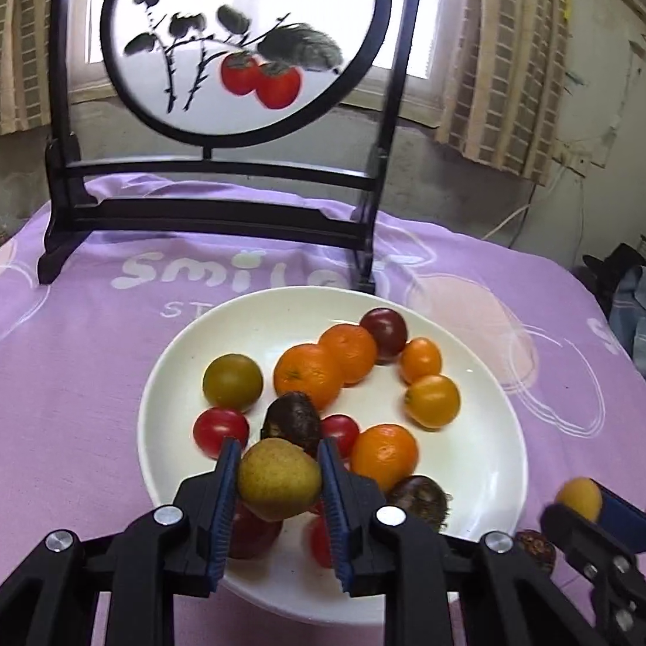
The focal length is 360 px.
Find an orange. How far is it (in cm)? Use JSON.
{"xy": [352, 345], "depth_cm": 25.1}
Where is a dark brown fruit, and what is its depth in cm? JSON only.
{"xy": [385, 324], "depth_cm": 27.0}
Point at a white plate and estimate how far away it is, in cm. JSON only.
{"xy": [476, 456], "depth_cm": 22.5}
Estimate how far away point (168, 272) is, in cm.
34.5
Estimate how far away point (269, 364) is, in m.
0.27
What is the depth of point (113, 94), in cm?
70.9
